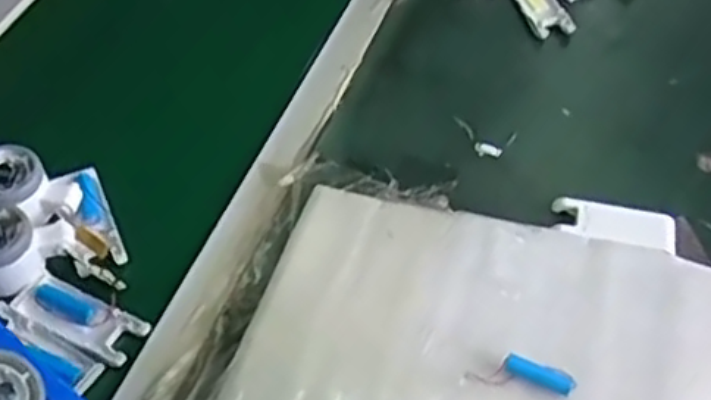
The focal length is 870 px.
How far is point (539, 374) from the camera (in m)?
0.626
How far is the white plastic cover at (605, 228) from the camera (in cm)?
73.1
